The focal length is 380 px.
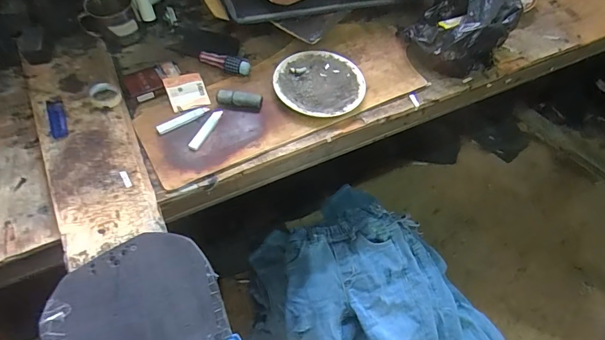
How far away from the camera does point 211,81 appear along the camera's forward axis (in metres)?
0.735

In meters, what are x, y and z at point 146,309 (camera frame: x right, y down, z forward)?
(-0.193, 0.173, 0.486)

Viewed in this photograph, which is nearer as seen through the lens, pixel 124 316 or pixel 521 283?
pixel 124 316

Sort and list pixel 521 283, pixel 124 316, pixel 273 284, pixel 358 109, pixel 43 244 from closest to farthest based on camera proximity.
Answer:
1. pixel 124 316
2. pixel 43 244
3. pixel 358 109
4. pixel 273 284
5. pixel 521 283

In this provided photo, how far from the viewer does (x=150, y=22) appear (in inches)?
30.81

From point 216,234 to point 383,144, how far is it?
0.690 metres

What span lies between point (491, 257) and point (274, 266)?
914mm

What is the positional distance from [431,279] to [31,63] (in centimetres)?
88.8

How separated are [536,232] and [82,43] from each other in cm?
158.3

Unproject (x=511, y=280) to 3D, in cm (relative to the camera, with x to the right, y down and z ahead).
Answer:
(77.3, 40.9, 135.5)

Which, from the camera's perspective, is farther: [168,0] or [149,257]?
[168,0]

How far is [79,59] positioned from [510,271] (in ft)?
4.811

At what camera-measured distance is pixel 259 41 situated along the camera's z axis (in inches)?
31.34

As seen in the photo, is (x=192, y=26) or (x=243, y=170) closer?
(x=243, y=170)

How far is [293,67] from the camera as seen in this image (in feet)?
2.446

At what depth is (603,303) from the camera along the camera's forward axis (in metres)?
1.290

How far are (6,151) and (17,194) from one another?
0.083 m

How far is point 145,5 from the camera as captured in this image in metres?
0.757

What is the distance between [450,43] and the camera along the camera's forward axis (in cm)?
74.8

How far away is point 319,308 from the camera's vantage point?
73.9 cm

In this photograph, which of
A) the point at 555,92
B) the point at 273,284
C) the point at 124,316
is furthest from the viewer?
the point at 555,92

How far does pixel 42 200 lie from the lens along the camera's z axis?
0.585 m

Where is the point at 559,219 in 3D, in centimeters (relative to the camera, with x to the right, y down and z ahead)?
(103.6, 20.1, 147.1)
